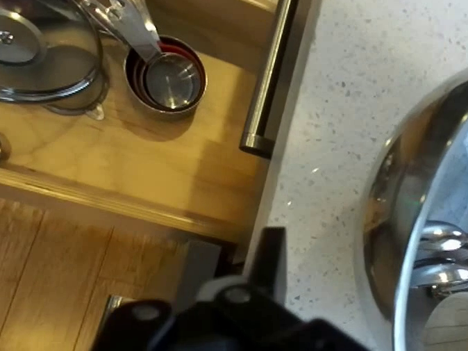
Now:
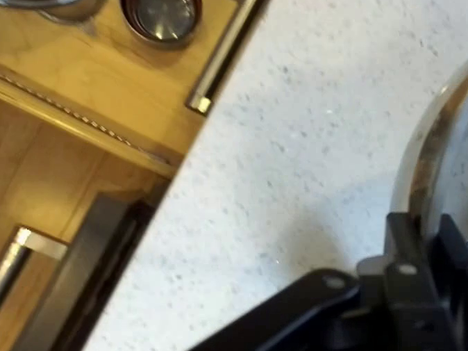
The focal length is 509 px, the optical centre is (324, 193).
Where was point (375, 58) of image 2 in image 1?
[417, 56]
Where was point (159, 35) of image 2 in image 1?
[171, 105]
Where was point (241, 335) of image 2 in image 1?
on the gripper
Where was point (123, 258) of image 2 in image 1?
hidden
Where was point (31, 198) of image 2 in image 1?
[36, 316]
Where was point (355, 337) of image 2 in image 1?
on the gripper
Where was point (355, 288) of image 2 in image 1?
on the gripper
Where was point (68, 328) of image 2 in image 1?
out of view
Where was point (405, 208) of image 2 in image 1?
moved
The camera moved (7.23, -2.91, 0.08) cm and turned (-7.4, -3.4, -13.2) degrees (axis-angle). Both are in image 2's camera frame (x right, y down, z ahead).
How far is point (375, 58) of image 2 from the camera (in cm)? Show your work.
In image 1: (417, 56)
Lens distortion: small
Corrected for the turn = (417, 56) rotated by (7.4, 3.4, 13.2) degrees = (491, 11)
Shift in x = 491 - 375 = 116 px
Pixels from centre = 491 - 324 = 167 px
Depth = (focal length * move right - pixels from centre * move ahead) / shift = (509 * 7.23 - 167 * 0.08) / 116 = (3680.07 - 13.36) / 116 = 3666.71 / 116 = 31.6 cm
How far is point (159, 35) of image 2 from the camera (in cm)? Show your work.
In image 1: (171, 105)
Lens distortion: small
Corrected for the turn = (171, 105) rotated by (7.4, 3.4, 13.2) degrees = (230, 7)
Shift in x = 230 - 159 = 71 px
Pixels from centre = 230 - 324 = -94 px
Depth = (focal length * move right - pixels from centre * move ahead) / shift = (509 * 7.23 - (-94) * 0.08) / 71 = (3680.07 - (-7.52)) / 71 = 3687.59 / 71 = 51.9 cm
